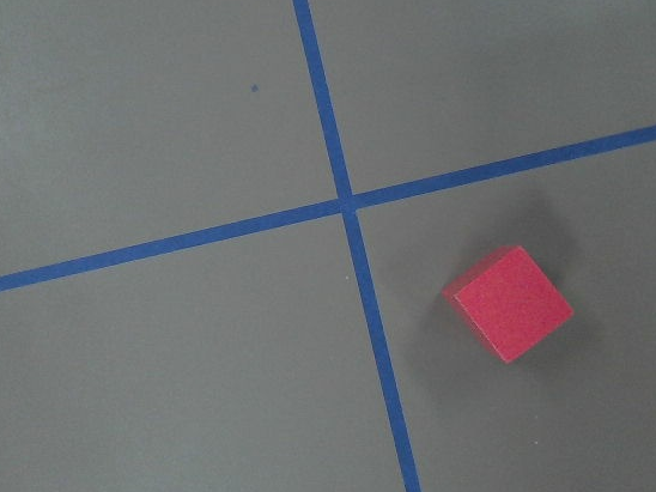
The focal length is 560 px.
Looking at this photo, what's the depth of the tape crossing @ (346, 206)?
0.382 m or so.
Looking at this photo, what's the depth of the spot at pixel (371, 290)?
0.380 m or so.
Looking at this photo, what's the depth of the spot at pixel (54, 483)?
0.386 m or so.
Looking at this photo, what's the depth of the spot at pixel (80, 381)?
0.386 m or so.
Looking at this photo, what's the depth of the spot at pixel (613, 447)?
0.374 m or so.
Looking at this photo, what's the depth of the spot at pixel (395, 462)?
0.378 m or so.
